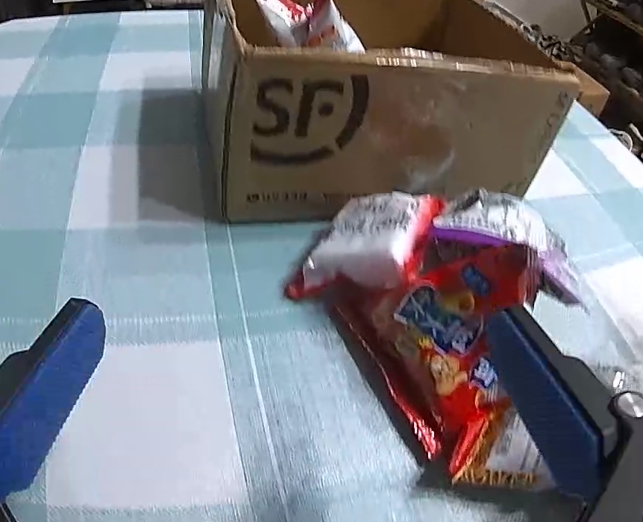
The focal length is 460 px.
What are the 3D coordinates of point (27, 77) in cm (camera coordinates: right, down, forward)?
(-27.2, -15.8, 33.3)

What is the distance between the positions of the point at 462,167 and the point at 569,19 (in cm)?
253.1

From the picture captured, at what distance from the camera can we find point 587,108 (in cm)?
147.6

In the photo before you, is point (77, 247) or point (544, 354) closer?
point (544, 354)

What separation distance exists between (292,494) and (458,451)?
71 mm

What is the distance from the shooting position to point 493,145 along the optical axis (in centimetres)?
26.1

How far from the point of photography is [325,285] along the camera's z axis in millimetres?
238

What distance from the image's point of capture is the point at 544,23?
2.219 metres

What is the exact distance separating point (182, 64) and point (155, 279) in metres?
0.254

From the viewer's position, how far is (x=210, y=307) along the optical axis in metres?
0.226

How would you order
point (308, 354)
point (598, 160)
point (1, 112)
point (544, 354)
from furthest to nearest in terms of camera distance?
1. point (598, 160)
2. point (1, 112)
3. point (308, 354)
4. point (544, 354)

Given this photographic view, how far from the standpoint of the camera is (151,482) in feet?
0.530

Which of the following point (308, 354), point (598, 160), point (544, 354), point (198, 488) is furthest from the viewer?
point (598, 160)

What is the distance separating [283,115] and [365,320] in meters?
0.110

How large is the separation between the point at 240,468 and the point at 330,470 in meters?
0.037

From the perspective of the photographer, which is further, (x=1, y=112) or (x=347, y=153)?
(x=1, y=112)

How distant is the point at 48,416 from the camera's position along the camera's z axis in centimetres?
7.5

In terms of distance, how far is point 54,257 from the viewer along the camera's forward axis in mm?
221

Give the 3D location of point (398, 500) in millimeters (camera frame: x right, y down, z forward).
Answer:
(33, 104, 176)

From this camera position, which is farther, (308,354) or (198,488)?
(308,354)

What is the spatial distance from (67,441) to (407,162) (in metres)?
0.224

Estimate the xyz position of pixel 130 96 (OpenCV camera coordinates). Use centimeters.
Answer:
(-15.9, -13.2, 33.7)

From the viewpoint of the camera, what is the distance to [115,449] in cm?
16.6
